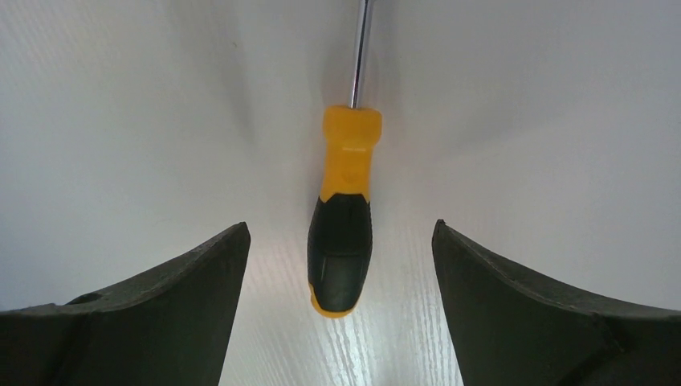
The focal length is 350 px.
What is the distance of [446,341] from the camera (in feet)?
0.74

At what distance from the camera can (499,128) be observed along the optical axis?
170mm

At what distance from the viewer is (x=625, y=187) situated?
18.4cm

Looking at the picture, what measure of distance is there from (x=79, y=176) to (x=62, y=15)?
7.5 cm

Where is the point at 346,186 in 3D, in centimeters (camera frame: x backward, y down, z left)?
(-15.3, -0.3, -0.1)

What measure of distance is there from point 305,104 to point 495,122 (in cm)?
9.3

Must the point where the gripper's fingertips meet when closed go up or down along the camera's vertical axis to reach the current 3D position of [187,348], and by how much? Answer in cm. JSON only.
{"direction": "down", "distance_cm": 2.4}

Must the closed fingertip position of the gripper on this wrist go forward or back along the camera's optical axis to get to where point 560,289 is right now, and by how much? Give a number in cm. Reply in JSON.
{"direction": "back", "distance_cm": 6.9}

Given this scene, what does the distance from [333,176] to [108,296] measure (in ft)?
0.31

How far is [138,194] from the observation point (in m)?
0.18

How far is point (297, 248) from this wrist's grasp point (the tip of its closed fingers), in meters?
0.05

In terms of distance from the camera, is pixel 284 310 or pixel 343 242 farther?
pixel 284 310

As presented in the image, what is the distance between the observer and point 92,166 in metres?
0.17

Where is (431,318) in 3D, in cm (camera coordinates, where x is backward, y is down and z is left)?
(-21.8, 7.9, -5.6)

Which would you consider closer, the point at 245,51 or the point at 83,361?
the point at 83,361

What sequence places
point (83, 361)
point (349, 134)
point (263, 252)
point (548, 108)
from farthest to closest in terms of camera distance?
point (263, 252)
point (548, 108)
point (349, 134)
point (83, 361)

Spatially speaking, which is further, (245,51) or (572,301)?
(245,51)

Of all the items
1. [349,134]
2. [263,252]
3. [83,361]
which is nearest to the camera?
[83,361]

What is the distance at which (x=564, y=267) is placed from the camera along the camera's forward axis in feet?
0.67

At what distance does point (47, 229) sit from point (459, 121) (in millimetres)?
227

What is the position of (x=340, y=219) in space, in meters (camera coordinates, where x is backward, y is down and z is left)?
(-0.156, 0.012, 0.001)

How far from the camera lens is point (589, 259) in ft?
0.66

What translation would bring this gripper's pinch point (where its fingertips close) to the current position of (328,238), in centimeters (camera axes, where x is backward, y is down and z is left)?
(-1.0, 0.4, 0.5)

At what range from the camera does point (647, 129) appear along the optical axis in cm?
17.1

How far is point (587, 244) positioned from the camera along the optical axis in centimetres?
19.8

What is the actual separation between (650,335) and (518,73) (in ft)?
0.46

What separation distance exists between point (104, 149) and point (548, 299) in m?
0.19
